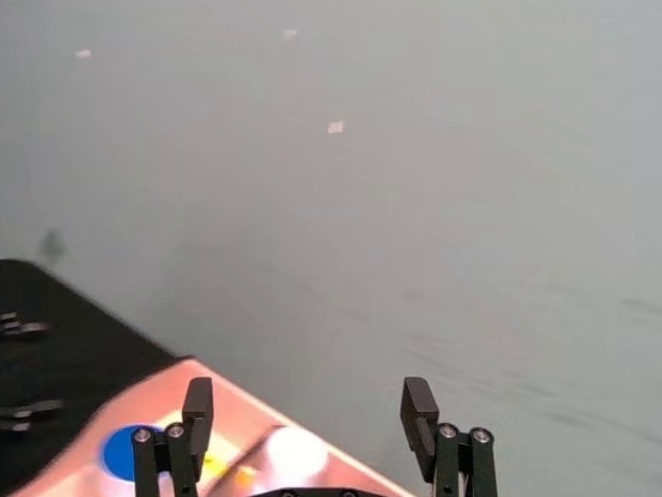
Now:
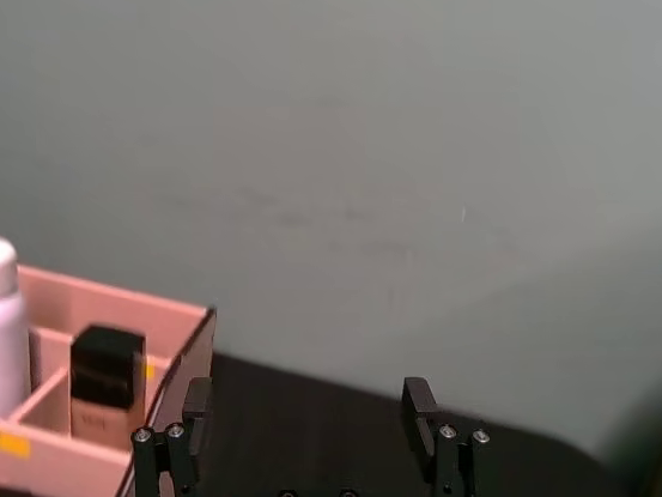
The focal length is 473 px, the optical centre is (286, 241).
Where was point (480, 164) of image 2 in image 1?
out of view
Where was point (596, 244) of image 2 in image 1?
out of view
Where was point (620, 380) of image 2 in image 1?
out of view
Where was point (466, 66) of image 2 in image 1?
out of view
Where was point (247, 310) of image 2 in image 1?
hidden
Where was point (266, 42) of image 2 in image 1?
[571, 229]
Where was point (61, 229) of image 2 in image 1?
[303, 351]
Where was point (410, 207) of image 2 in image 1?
out of view
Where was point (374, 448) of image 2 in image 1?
out of view
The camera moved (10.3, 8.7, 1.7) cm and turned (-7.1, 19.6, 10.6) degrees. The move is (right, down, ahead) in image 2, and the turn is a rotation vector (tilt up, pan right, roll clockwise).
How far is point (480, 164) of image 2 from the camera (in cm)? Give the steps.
Match in image 1: out of view, so can't triangulate
Depth ≈ 42.4 cm
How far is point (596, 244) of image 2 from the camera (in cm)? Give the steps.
Match in image 1: out of view, so can't triangulate
Depth ≈ 42.6 cm
